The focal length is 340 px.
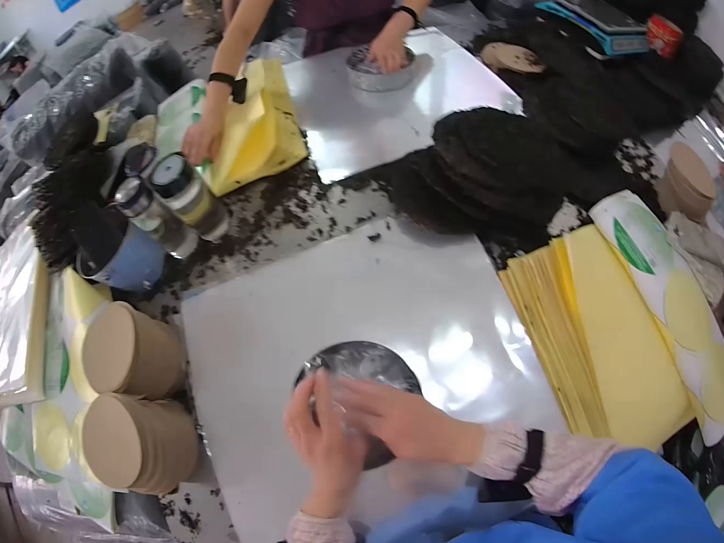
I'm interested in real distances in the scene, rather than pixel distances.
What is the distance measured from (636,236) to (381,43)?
72.5 centimetres

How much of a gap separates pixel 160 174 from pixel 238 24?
482 mm

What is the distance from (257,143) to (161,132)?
359mm

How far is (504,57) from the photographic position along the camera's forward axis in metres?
0.721

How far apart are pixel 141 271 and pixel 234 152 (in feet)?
0.999

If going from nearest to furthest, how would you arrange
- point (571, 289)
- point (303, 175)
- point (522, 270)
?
1. point (571, 289)
2. point (522, 270)
3. point (303, 175)

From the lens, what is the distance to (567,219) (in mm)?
532

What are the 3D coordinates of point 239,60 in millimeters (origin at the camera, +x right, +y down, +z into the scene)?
(-303, -523, 670)

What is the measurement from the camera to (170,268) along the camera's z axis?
0.593 metres

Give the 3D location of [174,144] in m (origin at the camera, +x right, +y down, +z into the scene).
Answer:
(-0.431, -0.294, 0.646)

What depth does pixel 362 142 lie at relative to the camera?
1221 millimetres

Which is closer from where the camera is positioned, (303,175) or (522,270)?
(522,270)

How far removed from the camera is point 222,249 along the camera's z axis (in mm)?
595

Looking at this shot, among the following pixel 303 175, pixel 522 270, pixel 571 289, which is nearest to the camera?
pixel 571 289

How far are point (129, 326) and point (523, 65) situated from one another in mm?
1041

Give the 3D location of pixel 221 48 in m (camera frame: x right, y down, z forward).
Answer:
(-0.346, -0.551, 0.642)

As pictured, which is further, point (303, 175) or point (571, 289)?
point (303, 175)

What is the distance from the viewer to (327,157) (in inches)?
50.89

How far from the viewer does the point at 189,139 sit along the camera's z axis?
62.9 cm

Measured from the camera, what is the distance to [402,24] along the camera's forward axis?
705 millimetres

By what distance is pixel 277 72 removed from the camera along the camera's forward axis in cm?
79.4

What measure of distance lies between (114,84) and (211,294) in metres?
1.037
